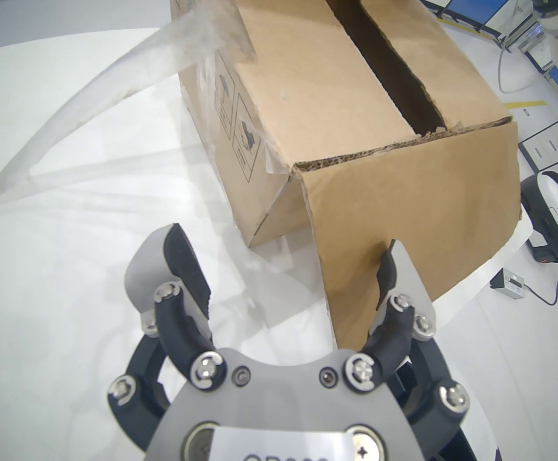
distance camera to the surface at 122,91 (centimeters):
13
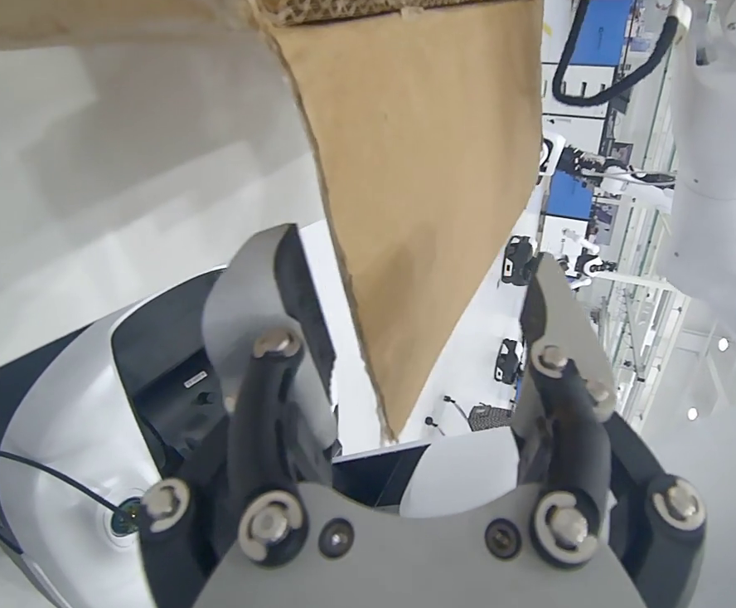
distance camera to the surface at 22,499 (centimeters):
50
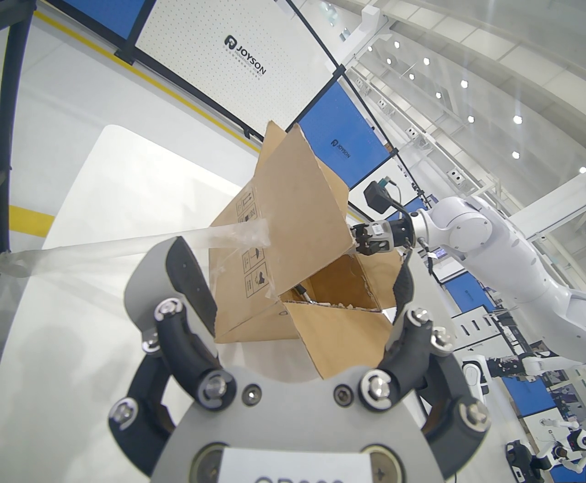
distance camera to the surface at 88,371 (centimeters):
22
